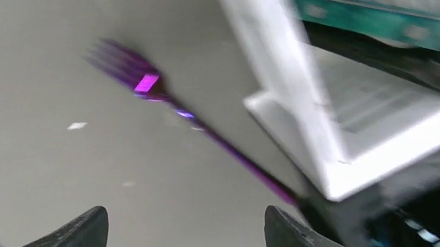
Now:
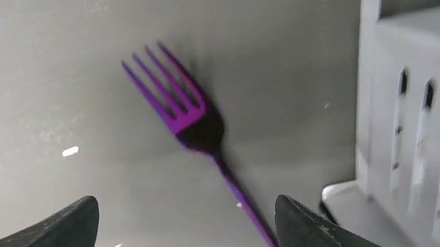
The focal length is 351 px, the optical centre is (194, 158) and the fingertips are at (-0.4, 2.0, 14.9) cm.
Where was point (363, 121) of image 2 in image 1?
[247, 46]
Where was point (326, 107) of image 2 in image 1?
[225, 44]
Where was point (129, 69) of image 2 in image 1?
[94, 62]
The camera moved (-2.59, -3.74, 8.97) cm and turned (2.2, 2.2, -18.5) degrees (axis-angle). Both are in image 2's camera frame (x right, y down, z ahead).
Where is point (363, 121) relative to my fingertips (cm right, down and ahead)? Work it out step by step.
Match in image 1: (247, 46)
Lens distortion: small
Without the rotation = (247, 46) rotated by (-2.2, -2.2, 18.5) degrees = (263, 81)
Parallax in x = 263 - 363 = -100 px
Pixels from centre = 263 - 194 = 69 px
Depth = (focal length * move right - pixels from centre * move ahead) / parallax = (351 * (-2.59) - 69 * 8.97) / (-100) = (-909.09 - 618.93) / (-100) = -1528.02 / (-100) = 15.3 cm
Right of the camera = (x - centre x) * depth / focal length = (363 - 194) * 15.3 / 351 = 7.4 cm
Down from the camera = (y - centre y) * depth / focal length = (121 - 158) * 15.3 / 351 = -1.6 cm
From the fingertips = (right, down, depth) - fingertips = (7.4, -1.6, 15.3) - (-0.4, 2.0, 14.9) = (7.8, -3.6, 0.4) cm
Between the fingers? no
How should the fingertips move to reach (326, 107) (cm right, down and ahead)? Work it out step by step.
Match in image 1: (225, 44)
Lens distortion: small
Without the rotation = (225, 44) rotated by (-2.2, -2.2, 18.5) degrees = (243, 72)
Parallax in x = 243 - 326 = -83 px
Pixels from centre = 243 - 194 = 49 px
Depth = (focal length * move right - pixels from centre * move ahead) / parallax = (351 * (-2.59) - 49 * 8.97) / (-83) = (-909.09 - 439.53) / (-83) = -1348.62 / (-83) = 16.2 cm
Right of the camera = (x - centre x) * depth / focal length = (326 - 194) * 16.2 / 351 = 6.1 cm
Down from the camera = (y - centre y) * depth / focal length = (107 - 158) * 16.2 / 351 = -2.4 cm
From the fingertips = (right, down, depth) - fingertips = (6.1, -2.4, 16.2) - (-0.4, 2.0, 14.9) = (6.5, -4.4, 1.3) cm
Between the fingers? no
